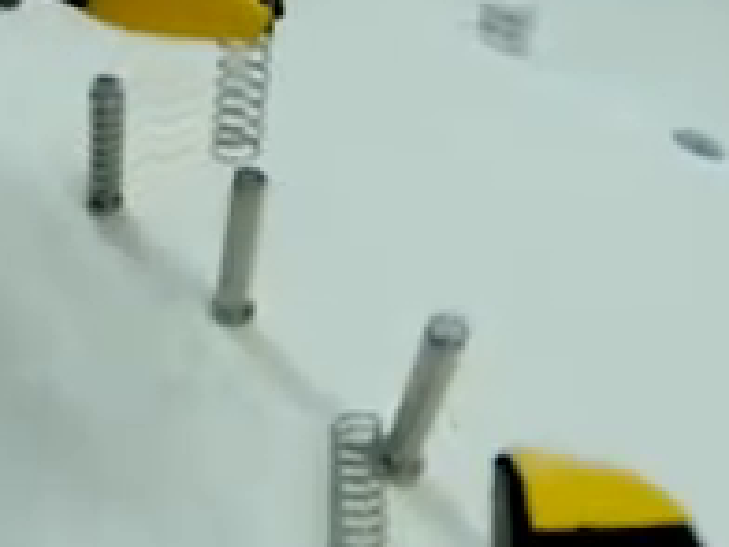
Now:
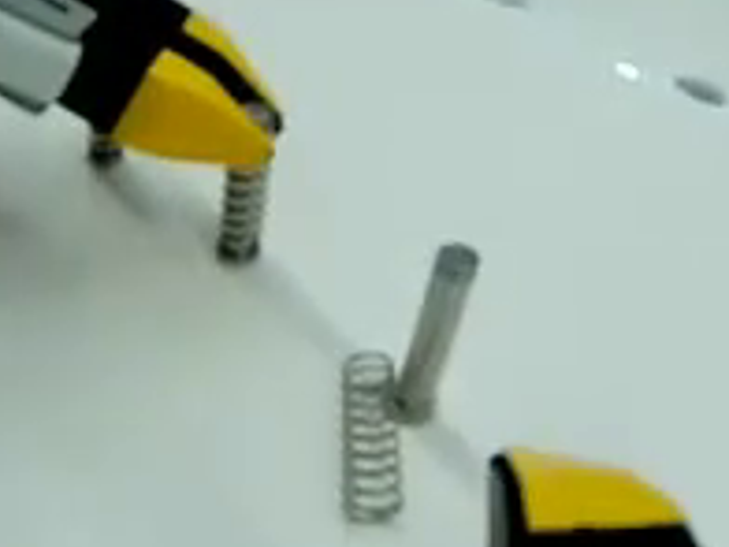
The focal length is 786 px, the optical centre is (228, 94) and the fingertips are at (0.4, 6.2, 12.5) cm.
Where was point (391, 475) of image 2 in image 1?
[377, 533]
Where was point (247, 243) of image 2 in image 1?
[241, 304]
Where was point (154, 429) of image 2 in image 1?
[146, 480]
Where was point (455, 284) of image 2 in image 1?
[445, 351]
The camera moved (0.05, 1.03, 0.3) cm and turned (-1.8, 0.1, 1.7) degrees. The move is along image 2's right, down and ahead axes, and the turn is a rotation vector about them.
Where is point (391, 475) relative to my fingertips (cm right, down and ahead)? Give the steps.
Same point in image 1: (377, 533)
Lens distortion: too large to triangulate
Estimated depth: about 18.6 cm
Right of the camera: about 4.3 cm
Down from the camera: about 10.0 cm
From the fingertips = (right, down, depth) - fingertips = (4.3, 10.0, 18.6) - (0.4, 6.2, 12.5) = (3.9, 3.8, 6.1) cm
Between the fingers? no
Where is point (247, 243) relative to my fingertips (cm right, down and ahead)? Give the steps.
Same point in image 1: (241, 304)
Lens distortion: too large to triangulate
Estimated depth: about 26.6 cm
Right of the camera = (x - centre x) * depth / focal length = (247 - 228) * 26.6 / 786 = 0.6 cm
Down from the camera = (y - centre y) * depth / focal length = (243 - 94) * 26.6 / 786 = 5.0 cm
From the fingertips = (right, down, depth) - fingertips = (0.6, 5.0, 26.6) - (0.4, 6.2, 12.5) = (0.2, -1.2, 14.1) cm
Between the fingers? no
